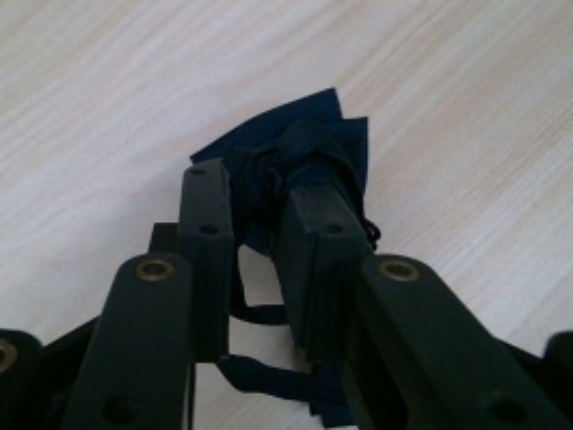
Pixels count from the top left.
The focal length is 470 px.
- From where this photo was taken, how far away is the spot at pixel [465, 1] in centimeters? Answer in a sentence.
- From the viewpoint of this photo, the spot at pixel [465, 1] is 22.9 centimeters away.
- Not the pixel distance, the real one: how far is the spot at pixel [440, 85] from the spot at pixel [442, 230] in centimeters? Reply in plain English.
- Straight-line distance, the spot at pixel [440, 85] to the spot at pixel [442, 230]: 6.5 centimeters.
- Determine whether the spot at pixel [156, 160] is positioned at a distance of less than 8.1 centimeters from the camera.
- No
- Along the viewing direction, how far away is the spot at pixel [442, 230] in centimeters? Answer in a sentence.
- In camera coordinates, the spot at pixel [442, 230] has a depth of 20.1 centimeters.
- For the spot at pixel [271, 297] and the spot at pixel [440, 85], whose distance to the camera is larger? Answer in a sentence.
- Out of the spot at pixel [271, 297] and the spot at pixel [440, 85], the one further from the camera is the spot at pixel [440, 85].
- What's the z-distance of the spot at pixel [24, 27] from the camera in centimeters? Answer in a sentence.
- The image puts the spot at pixel [24, 27] at a depth of 19.4 centimeters.
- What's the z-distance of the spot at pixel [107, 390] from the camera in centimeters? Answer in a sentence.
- The image puts the spot at pixel [107, 390] at a depth of 5.2 centimeters.
